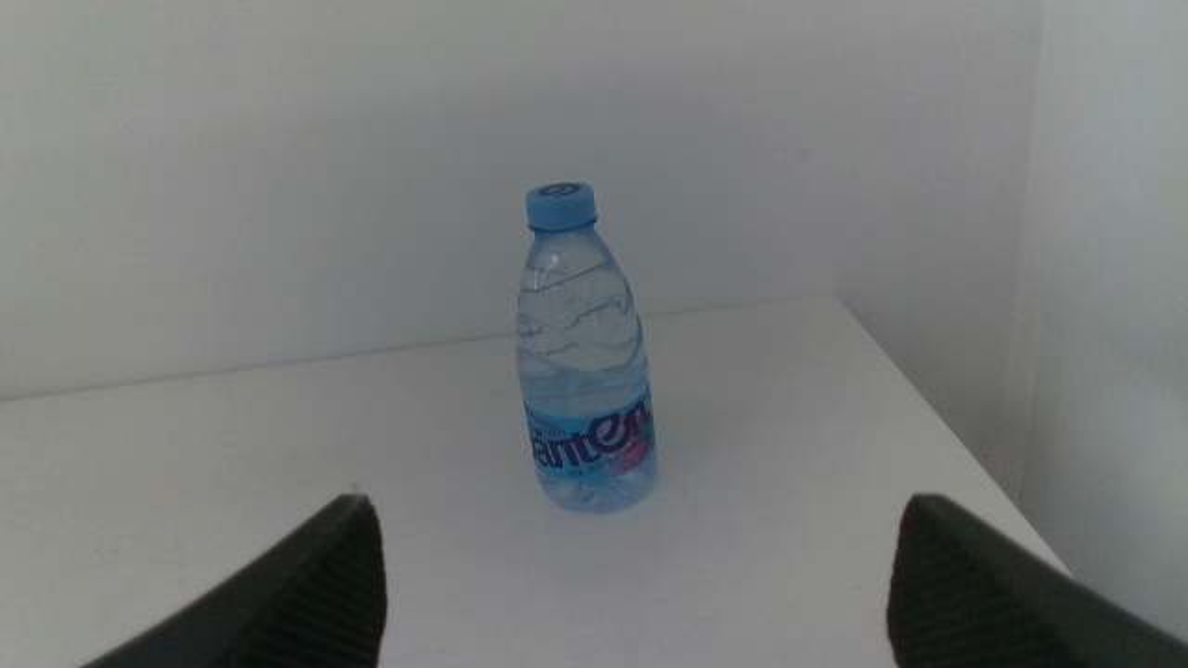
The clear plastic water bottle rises 16.5 cm from the tabletop.
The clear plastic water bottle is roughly 6.1 cm across.
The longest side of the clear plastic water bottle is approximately 16.7 cm.
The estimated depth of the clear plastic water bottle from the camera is 39.9 cm.
